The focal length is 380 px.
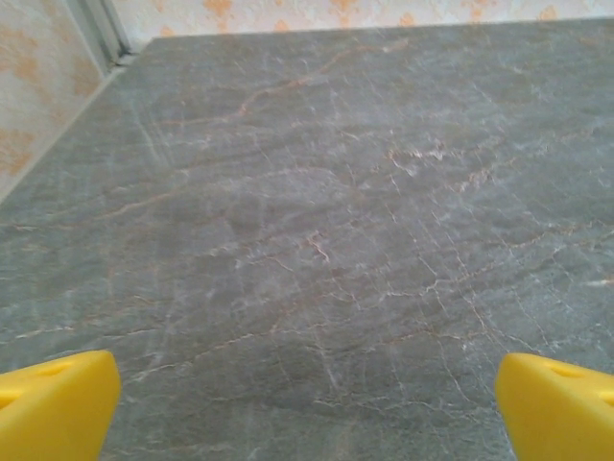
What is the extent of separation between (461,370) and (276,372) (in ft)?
0.262

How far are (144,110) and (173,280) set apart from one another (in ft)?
0.640

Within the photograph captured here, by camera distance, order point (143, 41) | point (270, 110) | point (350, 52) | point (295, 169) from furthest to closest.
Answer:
1. point (143, 41)
2. point (350, 52)
3. point (270, 110)
4. point (295, 169)

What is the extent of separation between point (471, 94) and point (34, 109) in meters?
0.418

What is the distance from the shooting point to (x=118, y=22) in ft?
1.500

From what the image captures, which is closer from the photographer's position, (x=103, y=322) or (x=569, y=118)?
(x=103, y=322)

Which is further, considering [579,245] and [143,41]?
[143,41]

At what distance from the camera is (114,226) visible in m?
0.239

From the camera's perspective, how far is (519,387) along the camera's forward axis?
8.3 centimetres

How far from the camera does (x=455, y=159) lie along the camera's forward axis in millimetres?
248

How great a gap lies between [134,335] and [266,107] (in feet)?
0.684

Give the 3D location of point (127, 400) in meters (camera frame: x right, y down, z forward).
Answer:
(-0.078, 0.075, 0.165)

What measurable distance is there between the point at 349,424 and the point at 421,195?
0.138 m

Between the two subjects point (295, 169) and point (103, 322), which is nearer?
point (103, 322)

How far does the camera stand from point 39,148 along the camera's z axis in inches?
15.38

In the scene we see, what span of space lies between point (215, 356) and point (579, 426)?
14.3cm

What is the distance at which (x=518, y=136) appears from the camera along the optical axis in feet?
0.846

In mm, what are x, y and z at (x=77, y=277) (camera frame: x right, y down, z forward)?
(-129, 26, 215)

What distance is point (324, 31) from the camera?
0.407 m

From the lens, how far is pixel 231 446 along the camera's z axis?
5.89 inches

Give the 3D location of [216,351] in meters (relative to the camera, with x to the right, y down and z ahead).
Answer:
(-0.040, 0.057, 0.177)

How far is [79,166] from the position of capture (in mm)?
286

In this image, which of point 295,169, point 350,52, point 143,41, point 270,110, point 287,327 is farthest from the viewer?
point 143,41
